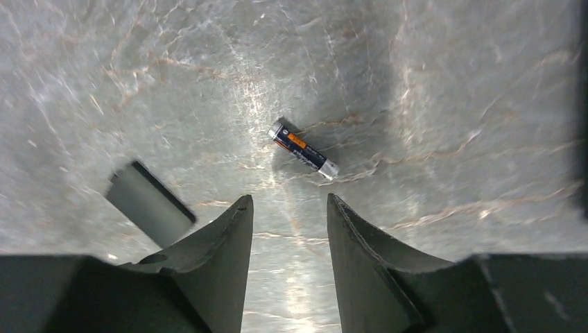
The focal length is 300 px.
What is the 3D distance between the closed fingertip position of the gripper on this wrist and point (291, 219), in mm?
37

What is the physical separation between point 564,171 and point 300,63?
0.449ft

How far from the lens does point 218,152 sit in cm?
17.6

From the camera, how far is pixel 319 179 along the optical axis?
16.9cm

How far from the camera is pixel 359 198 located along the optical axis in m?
0.169

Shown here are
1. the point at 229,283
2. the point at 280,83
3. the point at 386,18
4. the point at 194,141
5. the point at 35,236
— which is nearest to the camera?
the point at 229,283

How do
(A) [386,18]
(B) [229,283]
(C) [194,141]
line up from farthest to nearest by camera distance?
(C) [194,141]
(A) [386,18]
(B) [229,283]

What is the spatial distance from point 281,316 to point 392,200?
121 mm

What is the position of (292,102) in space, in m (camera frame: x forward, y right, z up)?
(0.156, 0.000, 0.034)

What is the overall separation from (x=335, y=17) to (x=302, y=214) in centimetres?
10.7

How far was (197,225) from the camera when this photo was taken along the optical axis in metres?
0.198

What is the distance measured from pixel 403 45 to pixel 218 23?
0.090 m

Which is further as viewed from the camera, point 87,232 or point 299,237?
point 87,232

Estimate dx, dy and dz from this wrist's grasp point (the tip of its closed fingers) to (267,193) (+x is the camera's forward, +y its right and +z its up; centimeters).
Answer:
(3.0, -1.4, 0.1)

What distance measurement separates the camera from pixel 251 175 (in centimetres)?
17.7

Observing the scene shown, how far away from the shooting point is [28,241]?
0.241 m

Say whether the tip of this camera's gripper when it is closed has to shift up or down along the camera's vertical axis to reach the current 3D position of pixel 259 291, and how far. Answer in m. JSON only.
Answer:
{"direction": "down", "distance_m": 0.070}

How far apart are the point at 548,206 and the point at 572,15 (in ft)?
0.287

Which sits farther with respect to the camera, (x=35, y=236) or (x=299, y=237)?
(x=35, y=236)

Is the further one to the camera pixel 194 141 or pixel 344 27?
pixel 194 141

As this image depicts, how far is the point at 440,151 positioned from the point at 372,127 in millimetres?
36

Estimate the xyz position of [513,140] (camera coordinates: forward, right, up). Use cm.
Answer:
(14.1, 10.5, 1.3)

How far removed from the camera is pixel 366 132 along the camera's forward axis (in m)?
0.154

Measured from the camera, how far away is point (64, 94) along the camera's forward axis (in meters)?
0.181

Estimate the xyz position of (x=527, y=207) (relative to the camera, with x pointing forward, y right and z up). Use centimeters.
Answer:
(15.2, 12.0, -2.1)

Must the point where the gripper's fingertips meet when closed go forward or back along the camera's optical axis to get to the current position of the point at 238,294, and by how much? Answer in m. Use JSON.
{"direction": "back", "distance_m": 0.045}

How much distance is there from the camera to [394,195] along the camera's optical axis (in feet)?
0.538
